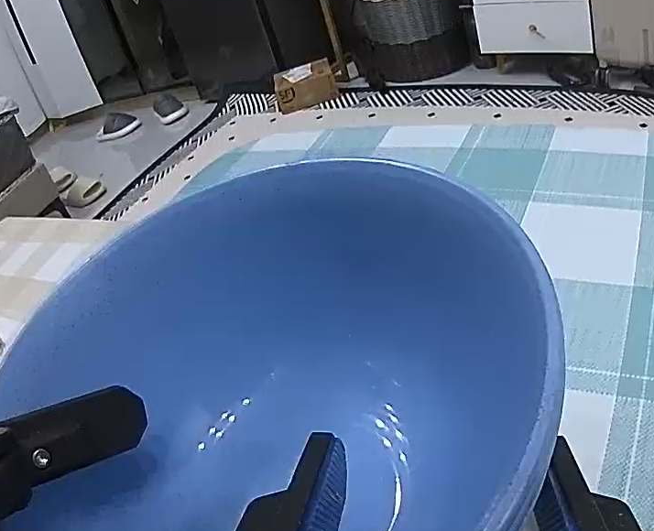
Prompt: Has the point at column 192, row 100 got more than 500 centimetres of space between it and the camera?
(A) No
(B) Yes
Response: (A) No

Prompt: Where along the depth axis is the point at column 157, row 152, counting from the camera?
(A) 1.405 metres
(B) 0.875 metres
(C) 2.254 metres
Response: (C) 2.254 metres

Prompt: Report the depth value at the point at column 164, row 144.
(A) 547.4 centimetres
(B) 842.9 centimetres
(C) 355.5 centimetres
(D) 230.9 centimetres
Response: (D) 230.9 centimetres

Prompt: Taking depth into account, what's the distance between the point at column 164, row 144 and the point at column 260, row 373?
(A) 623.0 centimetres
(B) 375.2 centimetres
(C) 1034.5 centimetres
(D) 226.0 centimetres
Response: (D) 226.0 centimetres

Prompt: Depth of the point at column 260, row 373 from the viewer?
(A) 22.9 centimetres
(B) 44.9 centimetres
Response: (A) 22.9 centimetres

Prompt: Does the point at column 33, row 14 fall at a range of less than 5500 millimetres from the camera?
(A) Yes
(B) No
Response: (A) Yes

